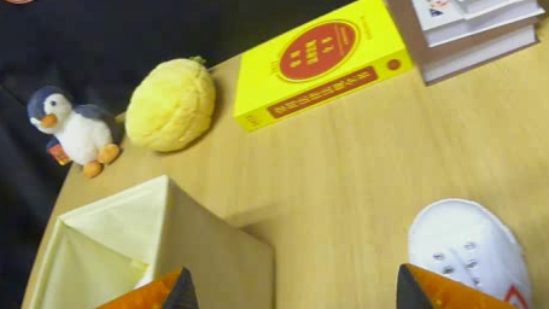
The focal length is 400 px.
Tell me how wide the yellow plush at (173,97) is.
About 143 millimetres

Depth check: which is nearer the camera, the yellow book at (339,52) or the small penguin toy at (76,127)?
The yellow book

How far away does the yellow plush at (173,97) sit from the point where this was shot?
About 618 millimetres

